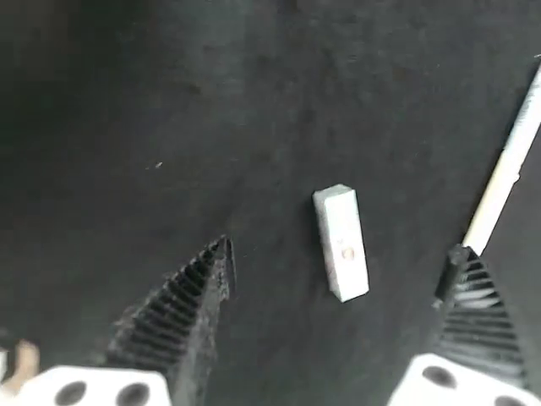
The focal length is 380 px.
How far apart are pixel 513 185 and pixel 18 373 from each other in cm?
30.1

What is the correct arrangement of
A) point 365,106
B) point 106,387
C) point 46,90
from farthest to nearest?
point 365,106 → point 46,90 → point 106,387

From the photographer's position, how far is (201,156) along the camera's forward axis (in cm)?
17.7

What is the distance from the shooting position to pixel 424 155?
22.5 cm

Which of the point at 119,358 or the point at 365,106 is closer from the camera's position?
the point at 119,358

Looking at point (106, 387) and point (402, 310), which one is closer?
point (106, 387)

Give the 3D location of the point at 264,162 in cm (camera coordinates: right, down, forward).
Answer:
(-0.1, -1.8, 18.9)

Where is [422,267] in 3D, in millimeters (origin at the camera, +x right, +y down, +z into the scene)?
(99, 44, 243)

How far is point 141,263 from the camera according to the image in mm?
177

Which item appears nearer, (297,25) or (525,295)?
(297,25)

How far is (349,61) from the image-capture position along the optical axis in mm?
195

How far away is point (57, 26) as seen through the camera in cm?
14.5

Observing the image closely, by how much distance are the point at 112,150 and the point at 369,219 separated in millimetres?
141

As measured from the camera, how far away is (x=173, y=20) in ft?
0.527

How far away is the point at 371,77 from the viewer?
0.660 ft

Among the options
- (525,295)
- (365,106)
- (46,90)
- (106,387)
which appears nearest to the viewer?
(106,387)

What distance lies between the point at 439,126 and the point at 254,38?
0.398ft

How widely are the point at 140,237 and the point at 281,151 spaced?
0.078 meters

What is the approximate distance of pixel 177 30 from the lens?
0.162 metres

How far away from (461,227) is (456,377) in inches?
7.72

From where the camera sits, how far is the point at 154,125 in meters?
0.166

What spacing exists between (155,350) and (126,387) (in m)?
0.015

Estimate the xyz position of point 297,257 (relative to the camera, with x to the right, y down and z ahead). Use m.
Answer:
(0.018, 0.032, 0.208)
